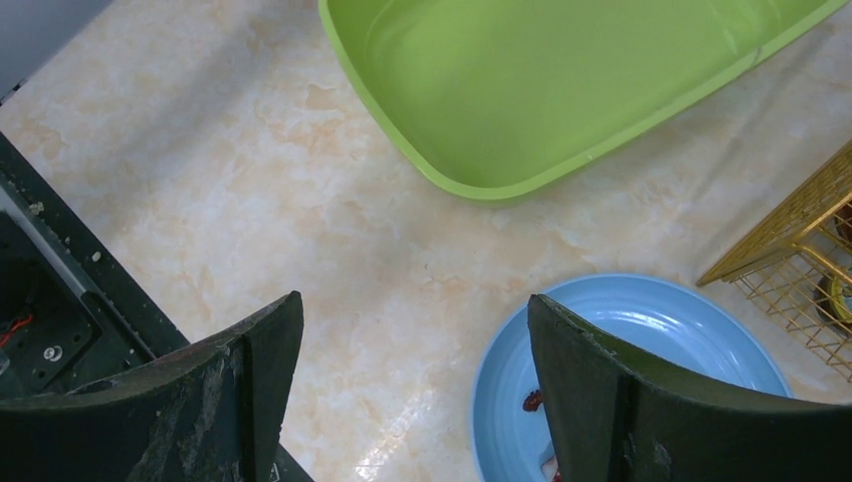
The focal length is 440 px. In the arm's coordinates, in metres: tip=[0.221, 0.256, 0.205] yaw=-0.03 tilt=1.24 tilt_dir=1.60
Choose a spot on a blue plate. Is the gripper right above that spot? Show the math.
Blue plate: pixel (664, 318)
Where the gripper would land: (460, 361)
Offset right in the picture ≈ 0.145 m
Offset up in the picture ≈ 0.025 m
Picture right, in the arm's axes = (cos(yaw), sin(yaw)) = (cos(-0.03), sin(-0.03)) = (1.000, -0.030)
Picture up, in the arm's axes = (-sin(yaw), cos(yaw)) = (0.030, 1.000)
Move = offset right * picture right + offset up * picture up = 0.145 * (1.000, -0.030) + 0.025 * (0.030, 1.000) = (0.146, 0.021) m
Goal = tip + move = (0.221, 0.256) + (0.146, 0.021) = (0.367, 0.277) m
Distance to move = sqrt(0.146^2 + 0.021^2) = 0.148 m
Lined up (within 0.02 m)? 0.148 >= 0.02, so no
